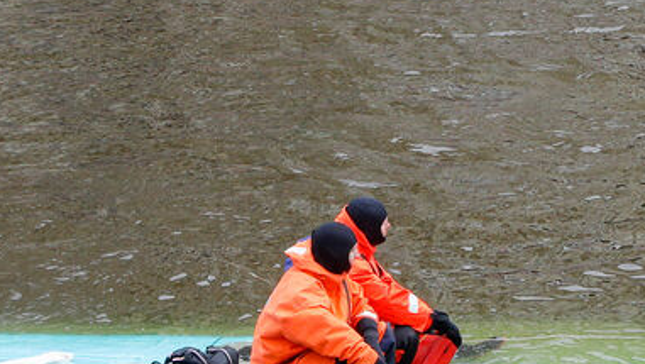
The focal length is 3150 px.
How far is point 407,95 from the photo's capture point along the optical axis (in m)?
31.7

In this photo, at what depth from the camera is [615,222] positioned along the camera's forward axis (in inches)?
969

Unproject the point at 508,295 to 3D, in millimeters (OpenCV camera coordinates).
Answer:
(1290, 786, 21852)

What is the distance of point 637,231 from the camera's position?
2415 centimetres

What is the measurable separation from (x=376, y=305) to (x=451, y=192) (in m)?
9.30

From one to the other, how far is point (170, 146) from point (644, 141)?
440cm

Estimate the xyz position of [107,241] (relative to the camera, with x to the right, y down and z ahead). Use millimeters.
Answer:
(-1686, 464, 24683)

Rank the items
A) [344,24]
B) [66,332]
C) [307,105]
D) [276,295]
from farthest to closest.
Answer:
[344,24] > [307,105] > [66,332] > [276,295]

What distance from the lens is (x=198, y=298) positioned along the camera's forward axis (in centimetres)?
2213

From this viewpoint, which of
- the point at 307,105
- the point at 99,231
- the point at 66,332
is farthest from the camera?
the point at 307,105

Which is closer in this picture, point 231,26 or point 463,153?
point 463,153

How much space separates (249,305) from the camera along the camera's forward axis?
71.6 feet

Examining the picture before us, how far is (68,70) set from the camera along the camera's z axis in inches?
1351

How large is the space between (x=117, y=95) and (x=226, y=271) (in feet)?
31.2

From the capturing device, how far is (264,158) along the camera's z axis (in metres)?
28.4

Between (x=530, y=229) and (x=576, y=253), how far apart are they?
1194 mm

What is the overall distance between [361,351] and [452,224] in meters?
9.38

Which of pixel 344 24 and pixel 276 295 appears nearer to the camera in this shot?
pixel 276 295

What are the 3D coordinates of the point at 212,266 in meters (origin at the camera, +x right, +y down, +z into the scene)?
(-0.82, 0.63, 23.39)

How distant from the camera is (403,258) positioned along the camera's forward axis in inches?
928

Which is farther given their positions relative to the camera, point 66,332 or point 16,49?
point 16,49

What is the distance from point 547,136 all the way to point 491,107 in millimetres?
1912

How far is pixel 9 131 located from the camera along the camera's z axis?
3045 centimetres
